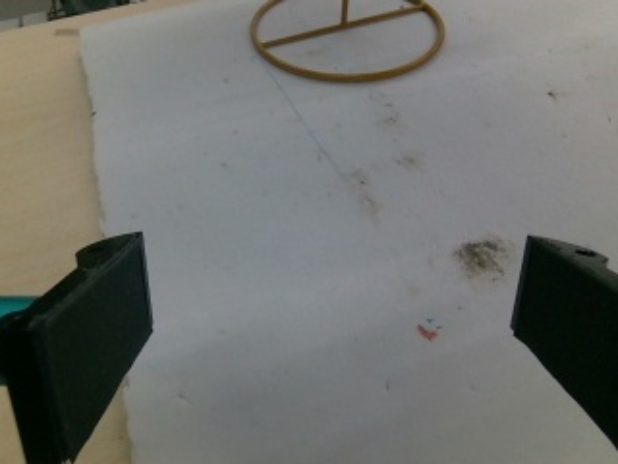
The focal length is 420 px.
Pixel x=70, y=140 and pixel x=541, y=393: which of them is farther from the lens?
pixel x=70, y=140

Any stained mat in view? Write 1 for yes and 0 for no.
1

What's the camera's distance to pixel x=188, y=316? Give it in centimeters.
20.1 cm

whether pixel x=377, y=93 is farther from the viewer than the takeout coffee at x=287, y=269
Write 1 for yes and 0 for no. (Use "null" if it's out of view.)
null

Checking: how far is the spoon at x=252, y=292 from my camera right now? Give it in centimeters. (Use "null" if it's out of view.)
null

